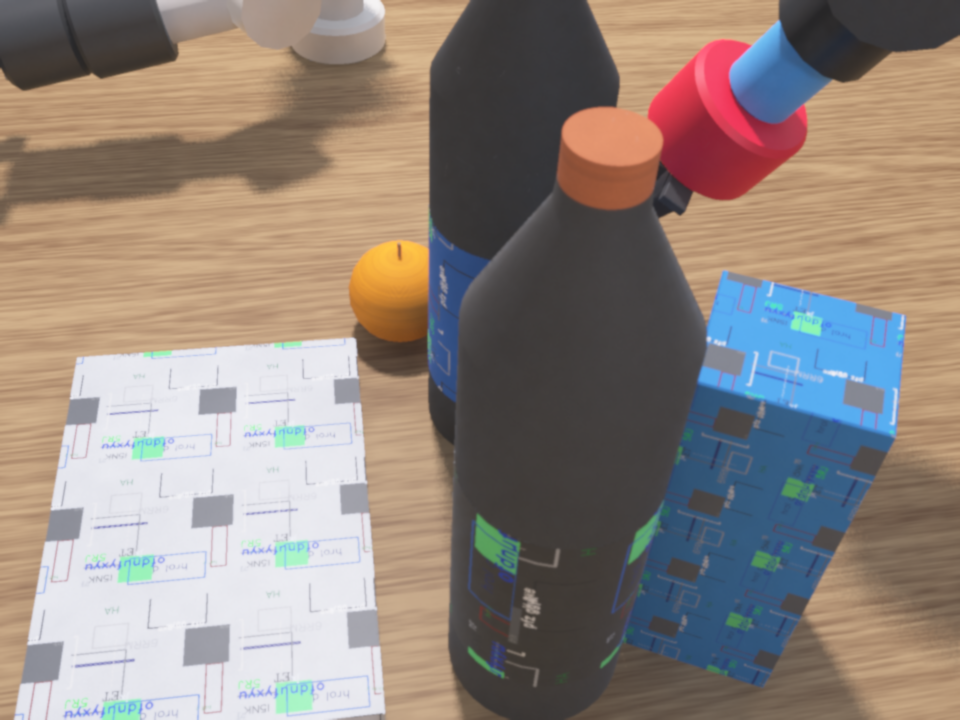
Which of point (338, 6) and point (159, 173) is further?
point (338, 6)

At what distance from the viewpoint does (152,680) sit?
48.8cm

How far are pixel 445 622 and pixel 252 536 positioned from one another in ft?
0.365

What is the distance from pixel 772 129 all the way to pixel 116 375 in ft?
1.323

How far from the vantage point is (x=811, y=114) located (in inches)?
34.68

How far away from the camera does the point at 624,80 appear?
0.906 metres

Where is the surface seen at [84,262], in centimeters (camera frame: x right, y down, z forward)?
(-27.6, -6.8, 71.8)

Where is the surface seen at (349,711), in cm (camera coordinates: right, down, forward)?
(-6.1, 16.4, 48.1)

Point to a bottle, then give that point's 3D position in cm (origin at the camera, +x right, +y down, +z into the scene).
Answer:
(567,426), at (2.9, 2.2, 33.8)

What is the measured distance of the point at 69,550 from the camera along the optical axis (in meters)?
0.534

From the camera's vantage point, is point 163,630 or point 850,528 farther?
point 850,528

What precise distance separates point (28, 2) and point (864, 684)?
0.674 m

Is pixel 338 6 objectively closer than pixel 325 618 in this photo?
No

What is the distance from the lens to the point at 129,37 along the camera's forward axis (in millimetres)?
711

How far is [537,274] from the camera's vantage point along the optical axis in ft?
1.073

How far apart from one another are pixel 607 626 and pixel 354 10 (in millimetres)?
629

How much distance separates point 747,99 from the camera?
1.775 feet

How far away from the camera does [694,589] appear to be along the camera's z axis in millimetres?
481
